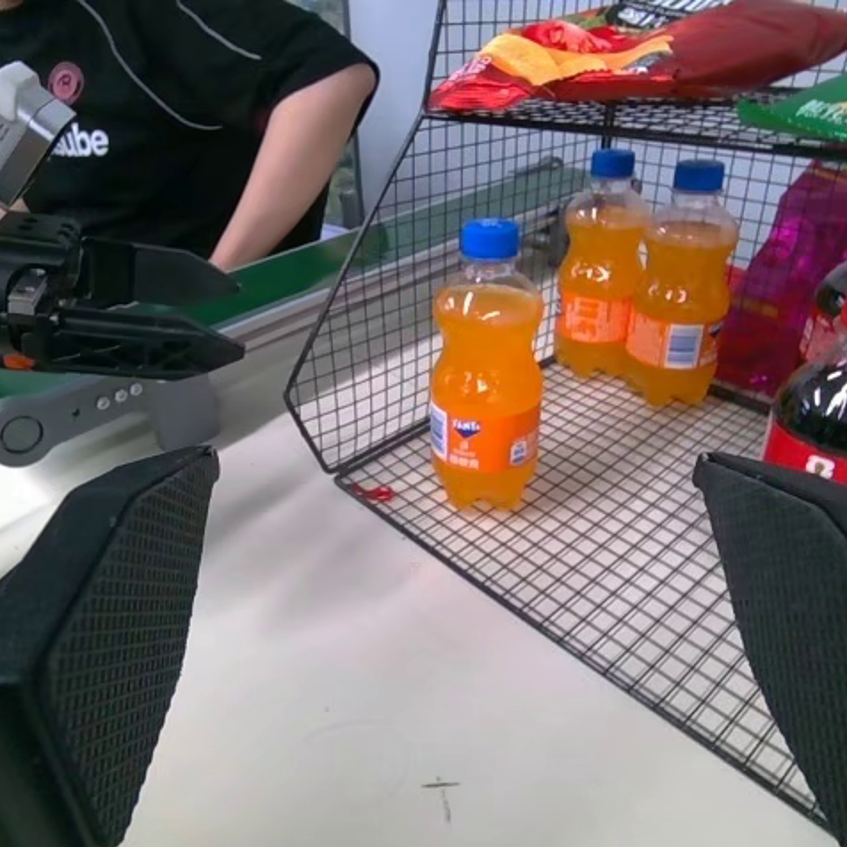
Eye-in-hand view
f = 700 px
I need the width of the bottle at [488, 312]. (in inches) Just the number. 2.1
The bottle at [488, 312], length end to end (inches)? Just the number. 5.9
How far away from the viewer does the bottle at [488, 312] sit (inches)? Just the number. 13.8
